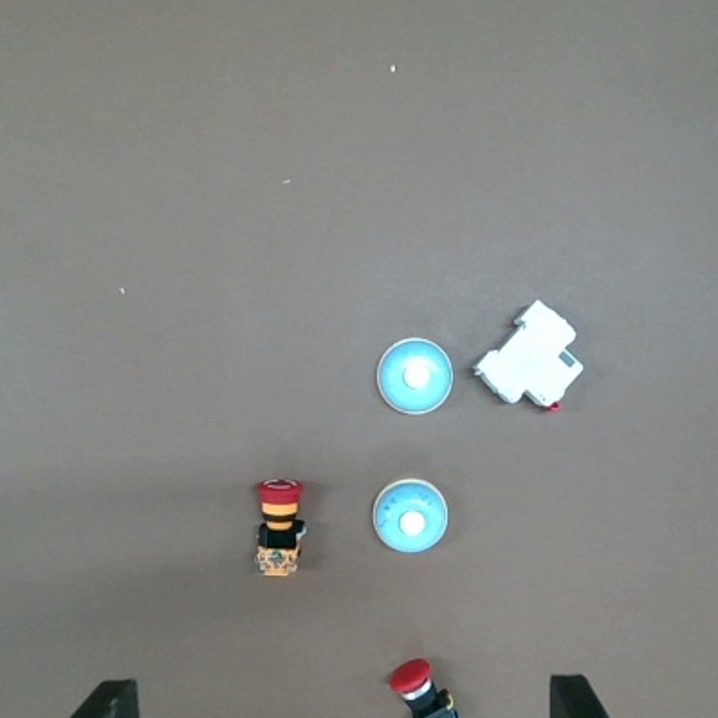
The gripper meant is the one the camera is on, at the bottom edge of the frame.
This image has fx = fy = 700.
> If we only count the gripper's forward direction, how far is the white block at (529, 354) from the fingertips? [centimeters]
The forward distance from the fingertips along the gripper's pointing direction to the white block at (529, 354) is 41.1 cm.
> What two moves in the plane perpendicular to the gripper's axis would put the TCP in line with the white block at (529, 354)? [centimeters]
The alignment correction needed for the white block at (529, 354) in the gripper's own frame is 12.7 cm right and 7.8 cm up.
